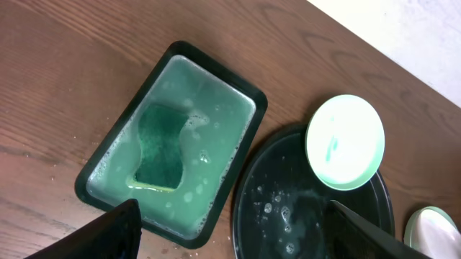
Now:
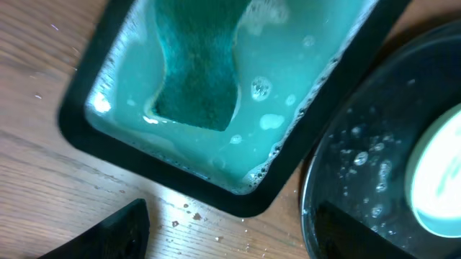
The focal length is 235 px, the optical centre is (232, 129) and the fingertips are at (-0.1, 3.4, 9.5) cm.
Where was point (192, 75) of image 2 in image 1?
[157, 157]
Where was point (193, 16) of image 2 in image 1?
[158, 128]
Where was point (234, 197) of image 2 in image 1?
[185, 240]
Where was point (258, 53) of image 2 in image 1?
[194, 145]
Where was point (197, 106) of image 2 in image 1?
[160, 174]
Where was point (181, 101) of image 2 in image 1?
[150, 172]
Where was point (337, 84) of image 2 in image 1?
[239, 160]
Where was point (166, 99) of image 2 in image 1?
[141, 171]
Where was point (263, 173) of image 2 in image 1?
[203, 221]
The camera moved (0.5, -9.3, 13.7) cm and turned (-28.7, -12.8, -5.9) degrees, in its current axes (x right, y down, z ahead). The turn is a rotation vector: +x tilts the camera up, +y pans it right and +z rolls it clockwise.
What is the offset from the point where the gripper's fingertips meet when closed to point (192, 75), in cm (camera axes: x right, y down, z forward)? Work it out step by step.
Same point in image 1: (157, 157)
Lens distortion: small
Without the rotation = (157, 157) rotated by (28.7, 12.8, 5.9) degrees = (213, 30)
Disparity in y = 30 - 75 = -45 px
Pixels from centre = 30 - 129 = -99 px
Depth = (focal length · move down - pixels from centre · move ahead) / disparity = (235 · (-9.3) - (-99) · 13.7) / (-45) = (-2185.5 - (-1356.3)) / (-45) = -829.2 / (-45) = 18.4 cm
Right of the camera = (x - centre x) · depth / focal length = (192 - 232) · 18.4 / 235 = -3.1 cm
Down from the camera = (y - centre y) · depth / focal length = (75 - 129) · 18.4 / 235 = -4.2 cm
From the fingertips = (right, down, depth) - fingertips = (-3.1, -4.2, 18.4) - (-0.1, 3.4, 9.5) = (-3.0, -7.6, 8.9) cm
Would closing now pinch that exact spot? no
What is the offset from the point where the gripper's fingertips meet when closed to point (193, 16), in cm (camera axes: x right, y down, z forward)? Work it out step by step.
Same point in image 1: (158, 128)
Lens distortion: small
Without the rotation = (158, 128) rotated by (28.7, 12.8, 5.9) degrees = (214, -4)
Disparity in x = 214 - 193 = 21 px
Pixels from centre = 214 - 232 = -18 px
Depth = (focal length · move right - pixels from centre · move ahead) / disparity = (235 · 0.5 - (-18) · 13.7) / 21 = (117.5 - (-246.6)) / 21 = 364.1 / 21 = 17.3 cm
Right of the camera = (x - centre x) · depth / focal length = (193 - 232) · 17.3 / 235 = -2.9 cm
Down from the camera = (y - centre y) · depth / focal length = (16 - 129) · 17.3 / 235 = -8.3 cm
From the fingertips = (right, down, depth) - fingertips = (-2.9, -8.3, 17.3) - (-0.1, 3.4, 9.5) = (-2.8, -11.7, 7.8) cm
Would closing now pinch that exact spot? no
